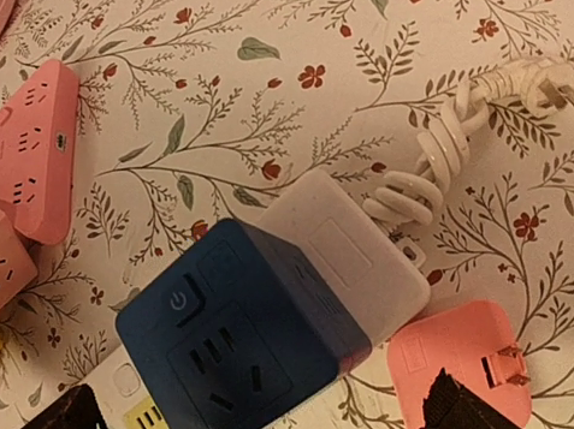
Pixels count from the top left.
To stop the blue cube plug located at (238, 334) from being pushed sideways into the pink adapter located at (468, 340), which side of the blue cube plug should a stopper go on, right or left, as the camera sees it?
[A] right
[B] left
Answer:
[A]
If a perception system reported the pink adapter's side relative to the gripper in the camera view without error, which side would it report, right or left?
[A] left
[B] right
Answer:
[B]
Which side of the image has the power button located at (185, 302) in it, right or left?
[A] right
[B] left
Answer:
[B]
